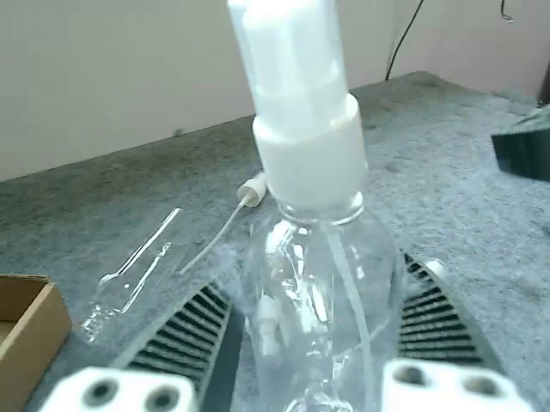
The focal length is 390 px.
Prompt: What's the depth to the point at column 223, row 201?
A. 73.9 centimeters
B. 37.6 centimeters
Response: B. 37.6 centimeters

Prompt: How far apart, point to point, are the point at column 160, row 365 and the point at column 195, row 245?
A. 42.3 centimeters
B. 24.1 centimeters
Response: B. 24.1 centimeters

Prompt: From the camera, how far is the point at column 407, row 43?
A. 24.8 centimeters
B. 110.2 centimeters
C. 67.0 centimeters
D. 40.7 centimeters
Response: C. 67.0 centimeters

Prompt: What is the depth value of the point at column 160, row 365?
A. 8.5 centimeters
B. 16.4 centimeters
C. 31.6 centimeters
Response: A. 8.5 centimeters

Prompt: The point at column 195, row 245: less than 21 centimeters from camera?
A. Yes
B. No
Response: B. No

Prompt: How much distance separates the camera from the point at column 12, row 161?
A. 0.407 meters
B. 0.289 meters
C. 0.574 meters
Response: A. 0.407 meters

